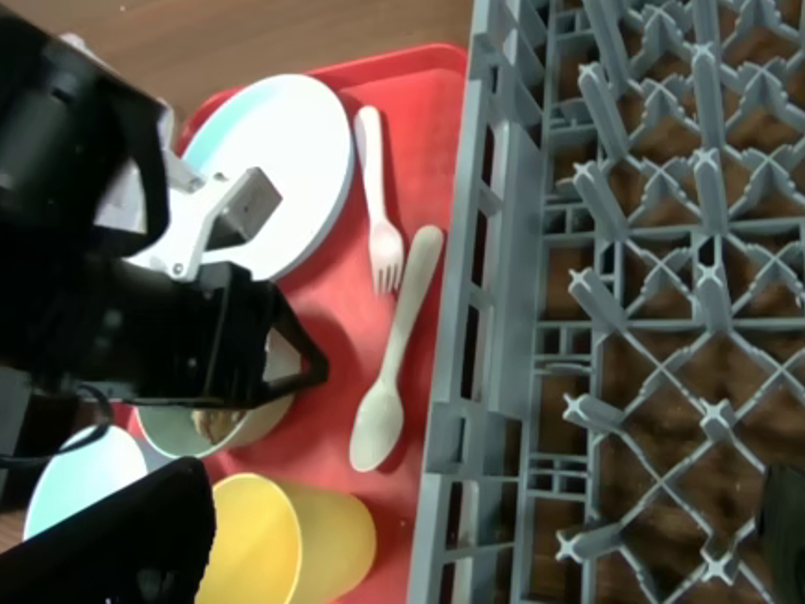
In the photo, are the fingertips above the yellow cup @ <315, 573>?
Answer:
yes
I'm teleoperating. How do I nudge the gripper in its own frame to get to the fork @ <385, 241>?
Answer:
6.9 centimetres to the left / 8.1 centimetres down / 30.5 centimetres forward
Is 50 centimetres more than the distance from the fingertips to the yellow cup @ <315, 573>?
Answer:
yes
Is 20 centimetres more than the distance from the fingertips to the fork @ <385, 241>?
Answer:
no
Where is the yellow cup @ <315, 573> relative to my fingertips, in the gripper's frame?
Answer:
8.1 centimetres to the left / 17.7 centimetres down / 12.5 centimetres forward
